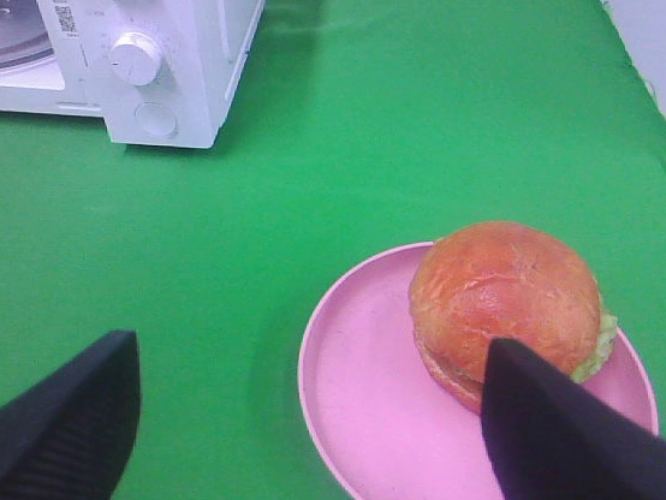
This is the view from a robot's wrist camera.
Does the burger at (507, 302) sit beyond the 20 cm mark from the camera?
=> Yep
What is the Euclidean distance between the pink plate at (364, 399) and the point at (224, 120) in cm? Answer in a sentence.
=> That's roughly 31.5 cm.
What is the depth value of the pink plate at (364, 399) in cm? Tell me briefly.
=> Looks like 38.9 cm.
